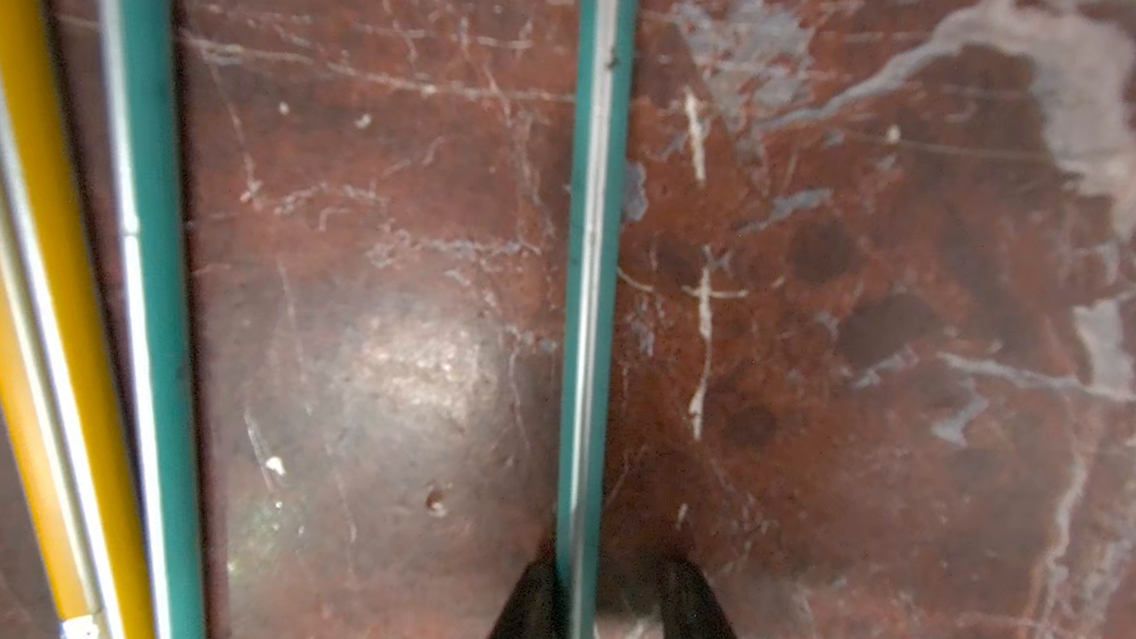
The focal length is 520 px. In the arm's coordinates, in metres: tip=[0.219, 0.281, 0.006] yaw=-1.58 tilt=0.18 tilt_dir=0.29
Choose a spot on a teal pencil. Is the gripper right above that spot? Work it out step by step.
Teal pencil: pixel (596, 223)
Going straight down, the gripper lands at: (611, 576)
Error right in the picture ≈ -0.003 m
Error up in the picture ≈ 0.062 m
Picture right, in the arm's axes = (cos(yaw), sin(yaw)) = (cos(-1.58), sin(-1.58)) = (-0.009, -1.000)
Picture up, in the arm's axes = (-sin(yaw), cos(yaw)) = (1.000, -0.009)
Move = error right · picture right + error up · picture up = -0.003 · (-0.009, -1.000) + 0.062 · (1.000, -0.009) = (0.062, 0.002) m
Target = tip + move = (0.219, 0.281) + (0.062, 0.002) = (0.281, 0.283) m
Length of the move = √(0.062² + 0.002²) = 0.062 m
Lined up (within 0.02 m)? 0.062 ≥ 0.02, so no
